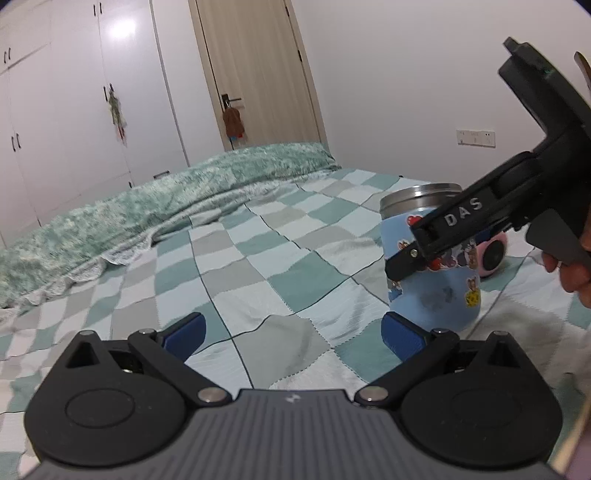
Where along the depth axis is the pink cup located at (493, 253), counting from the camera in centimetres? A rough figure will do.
Around 30 cm.
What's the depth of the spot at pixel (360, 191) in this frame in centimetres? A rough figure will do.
Around 72 cm.
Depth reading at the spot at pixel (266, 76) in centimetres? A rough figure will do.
Around 197 cm.
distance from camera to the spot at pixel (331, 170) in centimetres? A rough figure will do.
Around 105 cm.
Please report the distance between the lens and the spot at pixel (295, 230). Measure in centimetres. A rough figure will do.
Around 62 cm.
